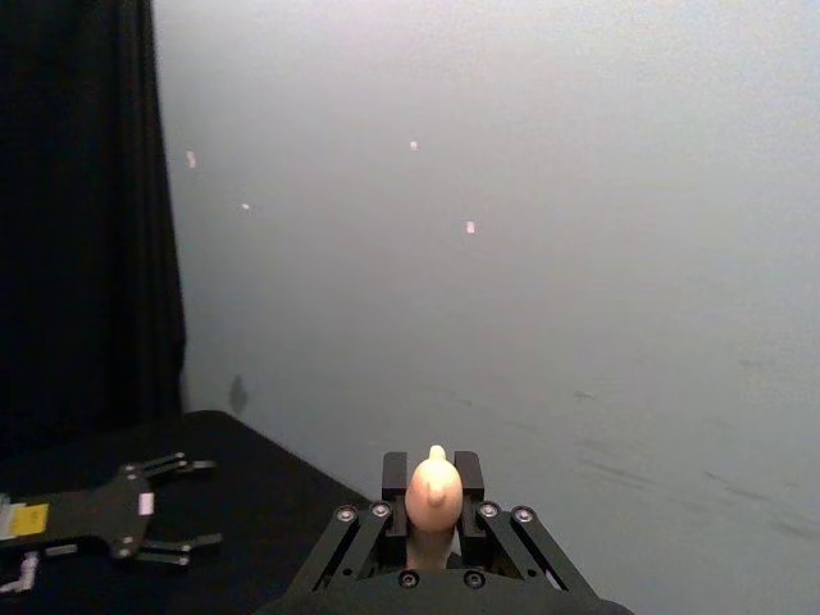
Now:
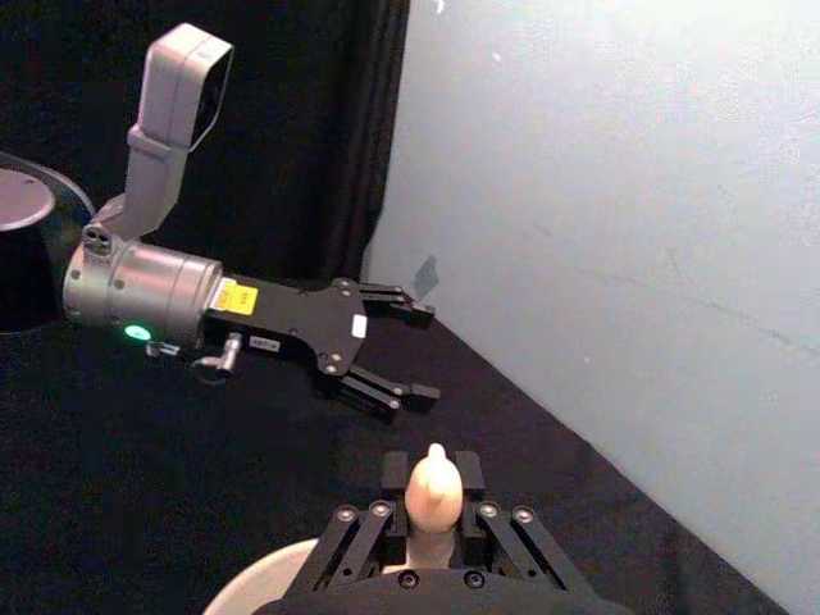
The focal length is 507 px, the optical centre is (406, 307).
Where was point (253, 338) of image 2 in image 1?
[49, 550]
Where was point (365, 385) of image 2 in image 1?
[156, 554]
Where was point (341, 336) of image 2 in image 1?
[130, 519]
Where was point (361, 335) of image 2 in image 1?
[149, 511]
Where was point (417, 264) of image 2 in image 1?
[228, 384]
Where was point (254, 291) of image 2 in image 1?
[44, 507]
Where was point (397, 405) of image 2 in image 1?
[187, 560]
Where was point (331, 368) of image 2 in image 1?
[123, 551]
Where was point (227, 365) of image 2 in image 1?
[27, 585]
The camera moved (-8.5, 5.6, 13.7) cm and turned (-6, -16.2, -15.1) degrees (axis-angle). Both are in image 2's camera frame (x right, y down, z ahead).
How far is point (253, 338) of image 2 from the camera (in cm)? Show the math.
In image 1: (49, 550)
Lens distortion: small
Without the rotation = (49, 550) rotated by (6, 16.2, 15.1) degrees = (204, 393)
Shift in y = 393 − 338 = 55 px
Pixels from centre = 393 − 307 = 86 px
Depth = (focal length × move down − pixels from centre × move ahead) / shift = (507 × 5.6 − 86 × 13.7) / 55 = (2839.2 − 1178.2) / 55 = 1661 / 55 = 30.2 cm
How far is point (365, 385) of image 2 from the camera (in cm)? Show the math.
In image 1: (156, 554)
Lens distortion: small
Without the rotation = (156, 554) rotated by (6, 16.2, 15.1) degrees = (280, 425)
Shift in x = 280 − 365 = -85 px
Pixels from centre = 280 − 406 = -126 px
Depth = (focal length × move right − pixels from centre × move ahead) / shift = (507 × (-8.5) − (-126) × 13.7) / (-85) = (-4309.5 − (-1726.2)) / (-85) = -2583.3 / (-85) = 30.4 cm
